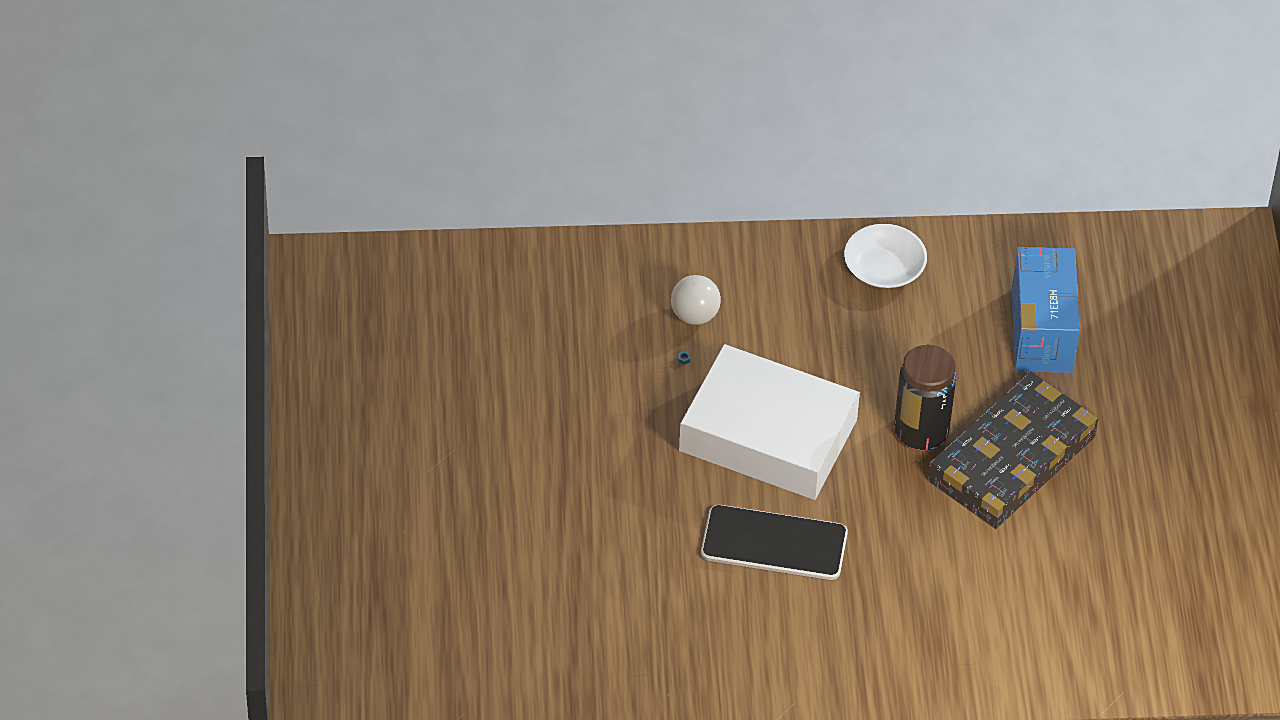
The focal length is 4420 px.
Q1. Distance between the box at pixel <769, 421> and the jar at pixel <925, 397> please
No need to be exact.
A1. 0.2 m

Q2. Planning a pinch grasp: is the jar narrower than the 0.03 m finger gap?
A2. no

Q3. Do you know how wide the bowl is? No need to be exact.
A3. 0.1 m

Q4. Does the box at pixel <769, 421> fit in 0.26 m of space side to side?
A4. yes

